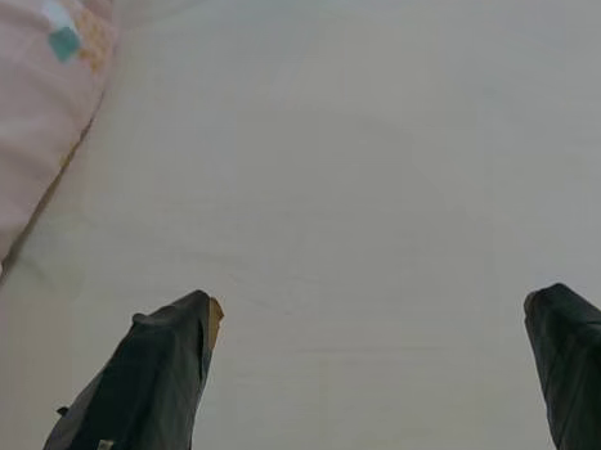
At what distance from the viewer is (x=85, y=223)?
28.5cm

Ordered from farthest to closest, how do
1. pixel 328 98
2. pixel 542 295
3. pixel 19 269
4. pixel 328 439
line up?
pixel 328 98 > pixel 19 269 > pixel 328 439 > pixel 542 295

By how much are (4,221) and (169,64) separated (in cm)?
22.6

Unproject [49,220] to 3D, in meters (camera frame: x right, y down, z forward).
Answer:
(-0.134, -0.002, 0.286)

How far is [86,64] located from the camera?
0.37m

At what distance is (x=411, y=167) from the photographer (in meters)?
0.36

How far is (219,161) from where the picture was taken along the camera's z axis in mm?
339

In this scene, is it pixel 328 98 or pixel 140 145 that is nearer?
pixel 140 145

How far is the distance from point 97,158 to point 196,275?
0.12m

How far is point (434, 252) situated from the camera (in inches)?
11.46

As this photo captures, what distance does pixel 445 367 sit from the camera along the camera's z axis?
0.24 meters

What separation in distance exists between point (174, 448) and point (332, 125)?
0.33 meters

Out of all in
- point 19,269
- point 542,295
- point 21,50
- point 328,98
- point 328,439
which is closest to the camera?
point 542,295

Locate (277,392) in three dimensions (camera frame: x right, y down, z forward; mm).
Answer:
(-10, 71, 221)

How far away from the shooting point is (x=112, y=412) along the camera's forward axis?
6.9cm

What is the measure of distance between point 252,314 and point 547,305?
167 mm

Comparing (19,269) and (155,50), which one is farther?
(155,50)

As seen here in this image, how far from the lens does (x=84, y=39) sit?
372 mm

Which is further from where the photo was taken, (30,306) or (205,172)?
(205,172)

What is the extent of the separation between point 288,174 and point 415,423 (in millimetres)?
174

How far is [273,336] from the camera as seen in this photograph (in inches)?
9.41

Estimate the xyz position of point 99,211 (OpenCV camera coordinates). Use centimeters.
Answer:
(-11.1, -0.7, 29.3)

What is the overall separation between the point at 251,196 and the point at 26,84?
138mm
